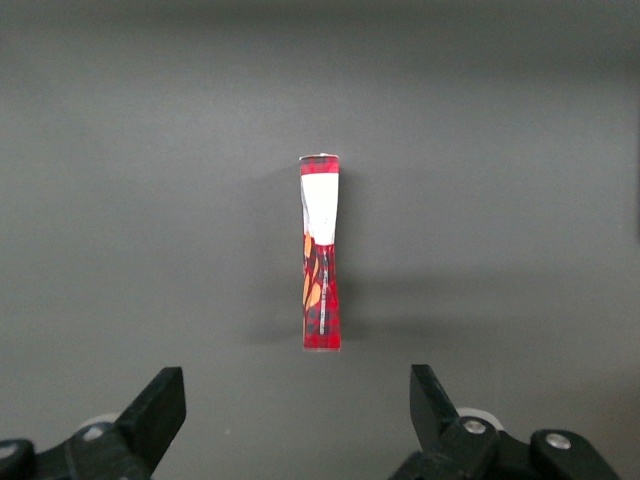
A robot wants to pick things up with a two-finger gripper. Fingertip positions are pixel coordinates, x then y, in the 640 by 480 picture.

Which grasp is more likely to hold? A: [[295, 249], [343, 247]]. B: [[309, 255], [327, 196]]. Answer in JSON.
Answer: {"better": "A", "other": "too_narrow"}

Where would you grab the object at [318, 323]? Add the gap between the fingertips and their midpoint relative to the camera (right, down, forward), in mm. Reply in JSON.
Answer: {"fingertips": [[296, 254], [342, 253]], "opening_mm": 52, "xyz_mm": [-4, 10, 433]}

